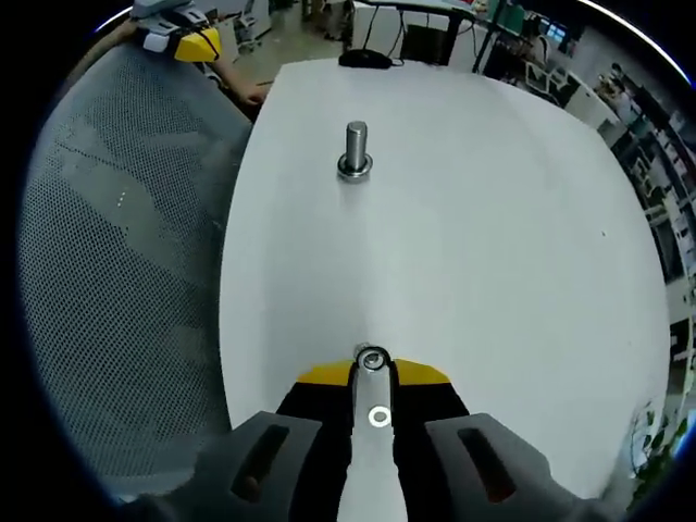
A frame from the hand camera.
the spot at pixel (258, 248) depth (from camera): 21.1 cm
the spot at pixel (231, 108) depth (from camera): 23.7 cm
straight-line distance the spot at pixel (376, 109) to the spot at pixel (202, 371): 41.2 cm
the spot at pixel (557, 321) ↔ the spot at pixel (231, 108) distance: 52.0 cm
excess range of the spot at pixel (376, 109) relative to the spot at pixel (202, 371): 12.1 cm
